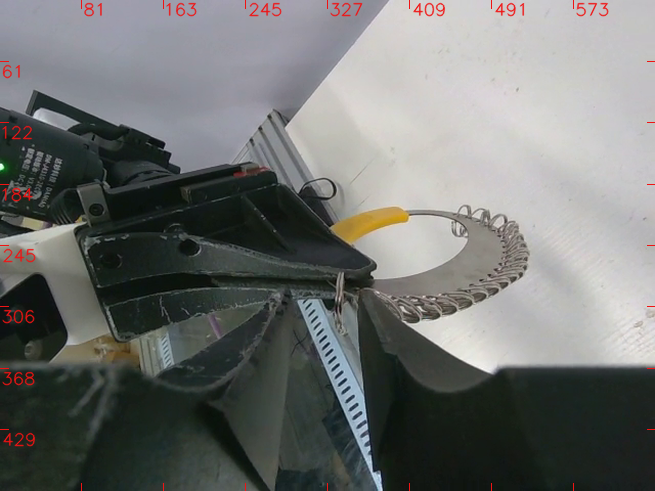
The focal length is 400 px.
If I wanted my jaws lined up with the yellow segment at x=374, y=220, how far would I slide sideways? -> Right by 3 centimeters
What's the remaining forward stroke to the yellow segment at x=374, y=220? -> Around 8 centimeters
